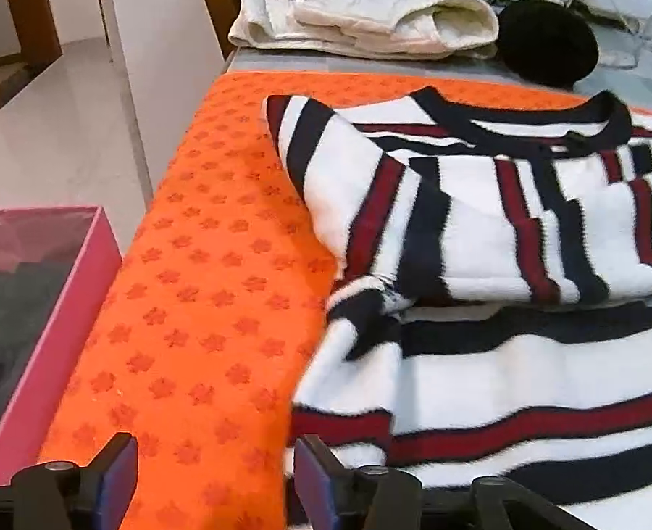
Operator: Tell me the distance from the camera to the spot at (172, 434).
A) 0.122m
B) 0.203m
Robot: B) 0.203m
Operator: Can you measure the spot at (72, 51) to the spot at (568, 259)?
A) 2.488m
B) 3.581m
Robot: B) 3.581m
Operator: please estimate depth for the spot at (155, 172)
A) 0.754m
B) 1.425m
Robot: B) 1.425m
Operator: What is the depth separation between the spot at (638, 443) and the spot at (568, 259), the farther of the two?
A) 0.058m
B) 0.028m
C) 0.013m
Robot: A) 0.058m
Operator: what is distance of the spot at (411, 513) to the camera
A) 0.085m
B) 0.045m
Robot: A) 0.085m
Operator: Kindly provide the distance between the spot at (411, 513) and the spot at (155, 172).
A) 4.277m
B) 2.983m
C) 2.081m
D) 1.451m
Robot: D) 1.451m
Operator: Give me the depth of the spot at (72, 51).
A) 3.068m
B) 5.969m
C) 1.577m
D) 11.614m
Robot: A) 3.068m
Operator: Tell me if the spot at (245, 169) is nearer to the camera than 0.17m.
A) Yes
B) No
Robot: B) No
